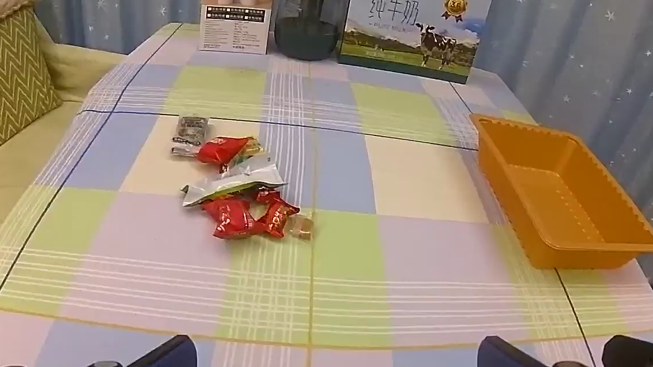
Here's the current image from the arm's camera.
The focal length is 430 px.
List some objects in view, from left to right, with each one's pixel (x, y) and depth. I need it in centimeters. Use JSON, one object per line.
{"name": "silver green snack packet", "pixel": [191, 132], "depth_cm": 51.4}
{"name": "red snack packet", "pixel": [220, 151], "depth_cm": 48.3}
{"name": "red snack packet", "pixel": [234, 218], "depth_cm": 40.6}
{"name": "silver green snack packet", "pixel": [260, 170], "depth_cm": 46.6}
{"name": "red snack packet", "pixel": [264, 195], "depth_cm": 45.6}
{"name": "red snack packet", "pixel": [273, 222], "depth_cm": 43.5}

